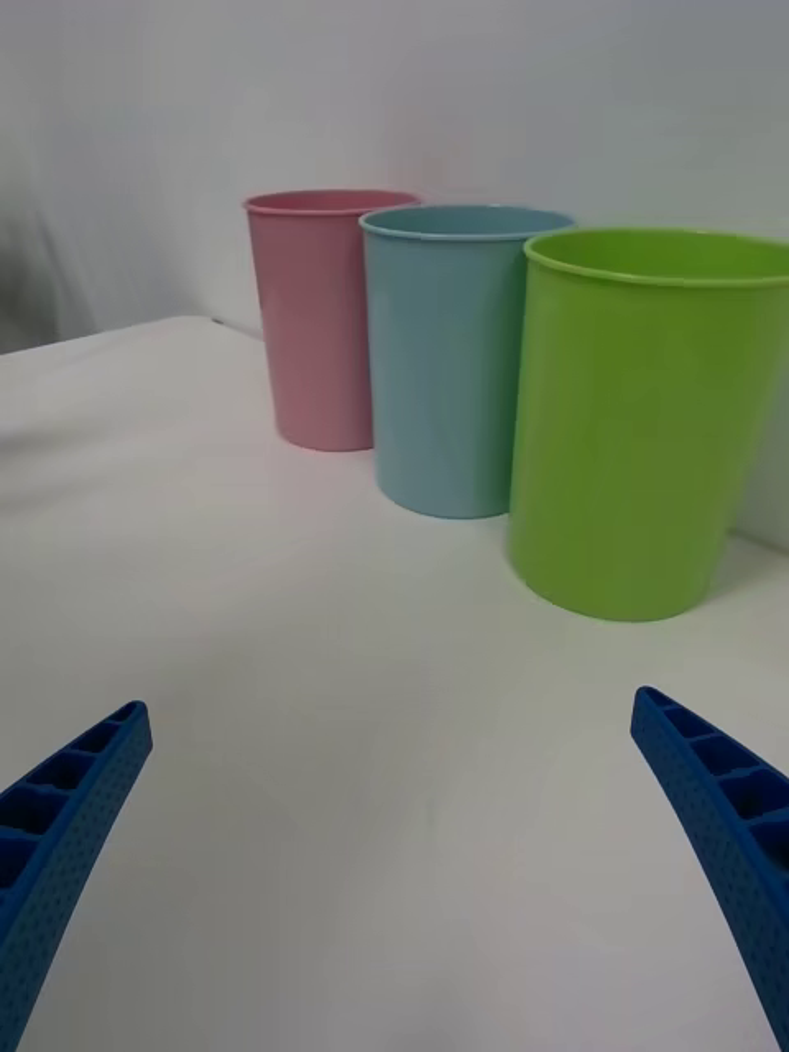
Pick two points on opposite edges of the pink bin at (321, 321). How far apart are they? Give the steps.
True span ≈ 26.3 cm
Edge pixels: (332, 191), (332, 451)
Apparent span = 451 - 191 = 260 px
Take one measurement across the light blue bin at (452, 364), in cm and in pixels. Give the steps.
True span ≈ 26.6 cm
Edge pixels: (466, 206), (466, 518)
Apparent span = 518 - 206 = 312 px
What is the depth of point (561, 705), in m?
0.37
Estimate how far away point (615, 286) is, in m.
0.32
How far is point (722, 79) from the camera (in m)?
0.41
